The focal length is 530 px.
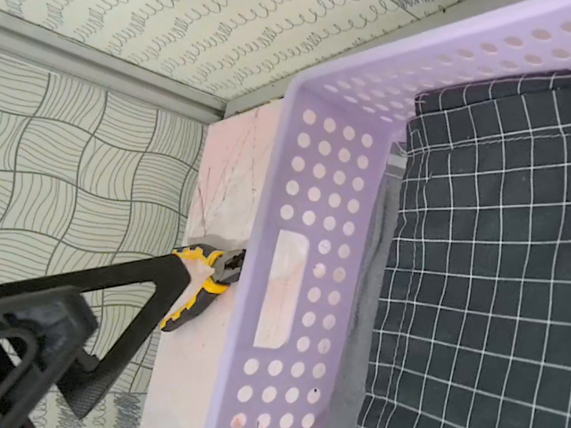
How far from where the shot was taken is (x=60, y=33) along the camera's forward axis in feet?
2.159

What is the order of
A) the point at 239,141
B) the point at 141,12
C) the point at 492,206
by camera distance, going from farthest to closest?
the point at 239,141 → the point at 141,12 → the point at 492,206

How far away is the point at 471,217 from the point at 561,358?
83 mm

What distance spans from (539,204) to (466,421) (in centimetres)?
10.1

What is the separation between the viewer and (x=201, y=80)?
0.697m

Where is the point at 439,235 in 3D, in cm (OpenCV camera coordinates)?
(8.2, 1.1, 27.5)

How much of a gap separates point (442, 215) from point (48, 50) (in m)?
0.524

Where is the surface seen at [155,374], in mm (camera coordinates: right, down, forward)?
(-131, 169, 687)

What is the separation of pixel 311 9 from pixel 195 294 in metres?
0.289

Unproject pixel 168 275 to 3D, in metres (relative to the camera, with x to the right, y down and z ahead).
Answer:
(-0.051, 0.028, 0.295)

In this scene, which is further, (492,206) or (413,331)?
(413,331)

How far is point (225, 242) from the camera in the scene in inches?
23.30

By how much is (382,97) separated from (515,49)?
0.118 meters

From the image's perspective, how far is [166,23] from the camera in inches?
22.31

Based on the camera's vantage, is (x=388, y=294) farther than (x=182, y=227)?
No

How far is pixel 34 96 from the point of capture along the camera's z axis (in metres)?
0.671

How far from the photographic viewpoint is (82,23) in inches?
24.44

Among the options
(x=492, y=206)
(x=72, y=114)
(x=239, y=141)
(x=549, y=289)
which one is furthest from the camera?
(x=72, y=114)

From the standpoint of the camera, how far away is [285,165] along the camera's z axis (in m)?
0.348

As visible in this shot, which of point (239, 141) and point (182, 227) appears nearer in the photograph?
point (239, 141)

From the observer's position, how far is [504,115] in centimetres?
23.7

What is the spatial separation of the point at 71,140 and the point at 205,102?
0.145 metres

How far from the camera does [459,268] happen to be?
0.261 meters
